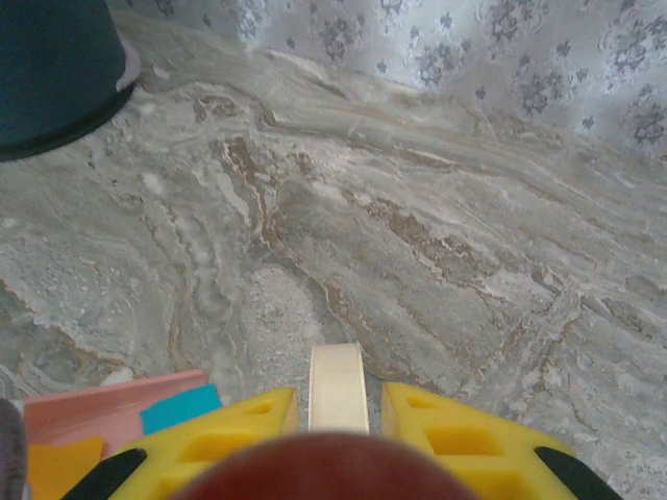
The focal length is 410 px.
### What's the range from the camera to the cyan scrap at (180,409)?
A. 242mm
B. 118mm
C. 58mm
A. 242mm

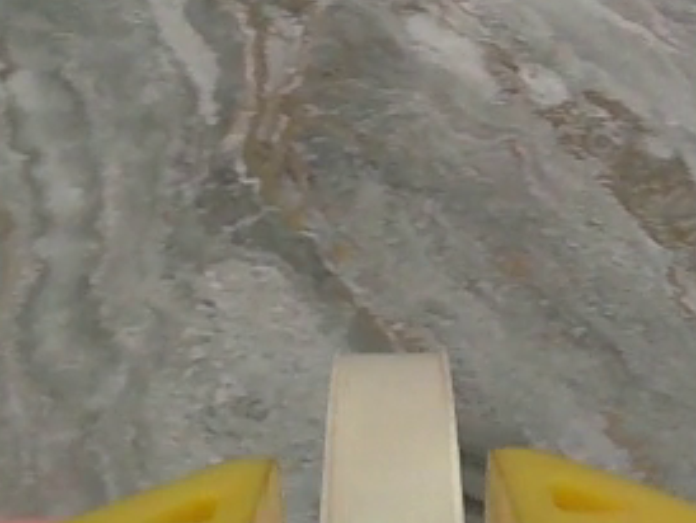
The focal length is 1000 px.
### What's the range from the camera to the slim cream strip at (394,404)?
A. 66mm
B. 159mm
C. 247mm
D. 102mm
D. 102mm

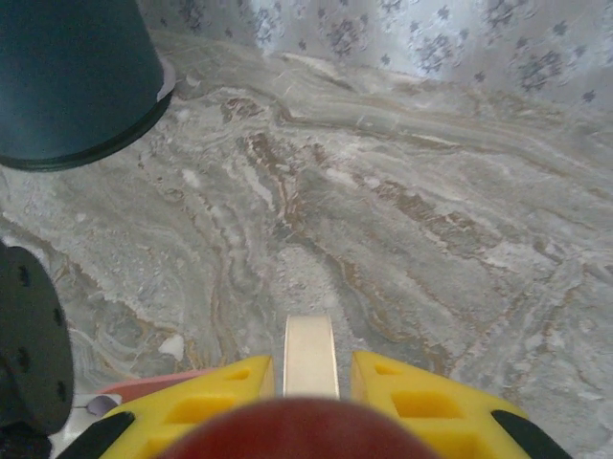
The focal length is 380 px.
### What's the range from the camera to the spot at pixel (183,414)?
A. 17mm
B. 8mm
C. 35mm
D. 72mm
D. 72mm

